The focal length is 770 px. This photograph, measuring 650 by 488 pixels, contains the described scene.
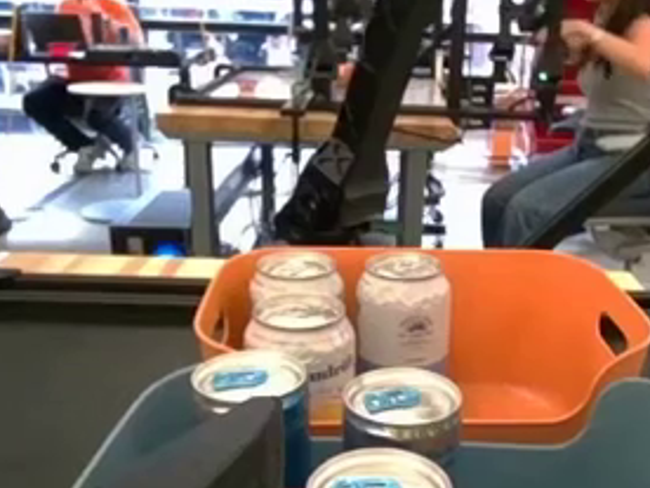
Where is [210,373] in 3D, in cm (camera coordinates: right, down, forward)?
(-5.1, 6.0, 35.5)

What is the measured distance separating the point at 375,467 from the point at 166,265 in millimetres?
670

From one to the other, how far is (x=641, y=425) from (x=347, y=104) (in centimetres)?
38.5

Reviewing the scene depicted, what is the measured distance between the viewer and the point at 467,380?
0.599 metres

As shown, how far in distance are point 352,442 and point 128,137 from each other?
3969 mm

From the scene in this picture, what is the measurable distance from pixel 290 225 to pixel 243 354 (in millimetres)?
360

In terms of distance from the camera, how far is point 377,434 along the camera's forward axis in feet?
1.036

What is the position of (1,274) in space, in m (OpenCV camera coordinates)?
(-0.343, 0.035, 0.858)

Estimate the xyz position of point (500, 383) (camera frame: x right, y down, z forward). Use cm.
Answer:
(14.2, 11.2, 59.7)

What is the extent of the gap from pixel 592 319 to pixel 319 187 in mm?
274

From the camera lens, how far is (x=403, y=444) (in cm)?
31.3

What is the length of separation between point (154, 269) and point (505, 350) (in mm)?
453

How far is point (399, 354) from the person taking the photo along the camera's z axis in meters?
0.519

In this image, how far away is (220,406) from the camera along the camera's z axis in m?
0.337

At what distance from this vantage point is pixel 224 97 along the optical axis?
229.2 cm

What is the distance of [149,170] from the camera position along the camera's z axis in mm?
4198

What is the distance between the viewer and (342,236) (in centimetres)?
71.2

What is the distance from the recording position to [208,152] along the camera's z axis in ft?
7.255
